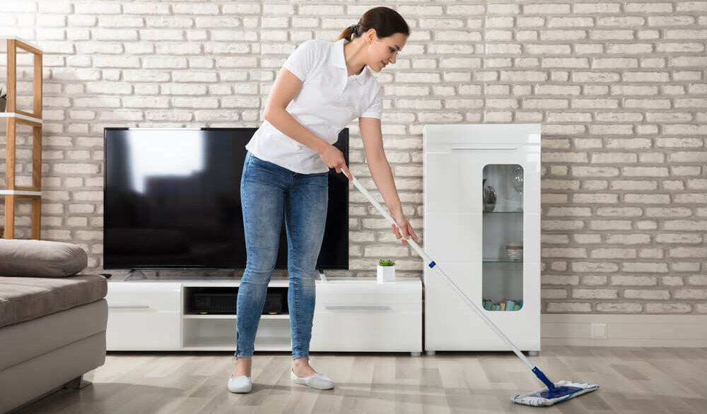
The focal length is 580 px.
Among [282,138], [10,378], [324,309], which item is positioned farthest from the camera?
[324,309]

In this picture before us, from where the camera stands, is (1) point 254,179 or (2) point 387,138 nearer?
(1) point 254,179

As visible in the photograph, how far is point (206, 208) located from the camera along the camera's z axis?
3.01m

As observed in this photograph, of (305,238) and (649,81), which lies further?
(649,81)

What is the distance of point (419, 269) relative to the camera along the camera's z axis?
3156mm

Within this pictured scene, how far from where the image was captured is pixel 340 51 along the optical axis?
1999 millimetres

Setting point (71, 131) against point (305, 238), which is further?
point (71, 131)

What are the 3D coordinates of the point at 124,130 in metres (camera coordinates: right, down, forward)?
(-1.18, -0.40, 3.02)

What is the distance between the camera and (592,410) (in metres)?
1.91

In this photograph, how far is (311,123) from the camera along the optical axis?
205 cm

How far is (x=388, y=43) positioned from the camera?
193 cm

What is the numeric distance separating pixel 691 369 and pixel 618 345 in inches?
21.5

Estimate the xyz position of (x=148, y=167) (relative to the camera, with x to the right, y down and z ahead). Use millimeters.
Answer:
(-1057, -206, 3014)

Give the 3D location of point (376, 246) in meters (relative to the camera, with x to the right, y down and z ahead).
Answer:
(0.12, 0.22, 3.16)

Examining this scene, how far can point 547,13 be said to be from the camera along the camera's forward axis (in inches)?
125

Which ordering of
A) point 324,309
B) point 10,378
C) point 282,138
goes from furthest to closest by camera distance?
1. point 324,309
2. point 282,138
3. point 10,378

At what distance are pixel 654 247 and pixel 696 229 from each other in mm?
241

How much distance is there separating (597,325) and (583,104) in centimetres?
119

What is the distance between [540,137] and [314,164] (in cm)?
131

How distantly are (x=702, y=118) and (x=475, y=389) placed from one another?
2060mm

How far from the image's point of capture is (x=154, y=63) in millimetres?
3215

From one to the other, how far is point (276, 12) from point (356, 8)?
1.45 ft

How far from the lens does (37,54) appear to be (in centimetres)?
315
